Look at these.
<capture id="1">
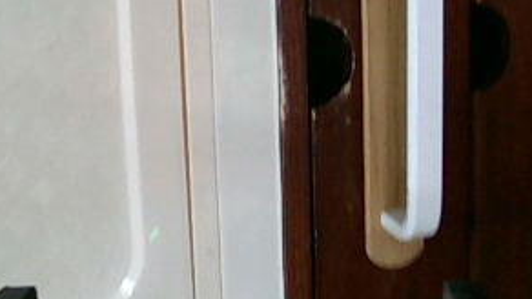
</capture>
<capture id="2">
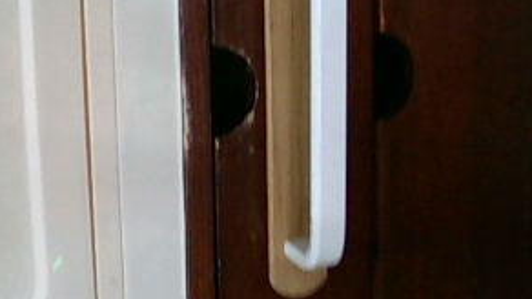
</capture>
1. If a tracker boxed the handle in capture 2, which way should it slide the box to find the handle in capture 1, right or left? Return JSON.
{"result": "right"}
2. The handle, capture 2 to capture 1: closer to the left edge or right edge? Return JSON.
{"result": "right edge"}
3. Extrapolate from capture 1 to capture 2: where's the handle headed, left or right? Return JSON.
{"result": "left"}
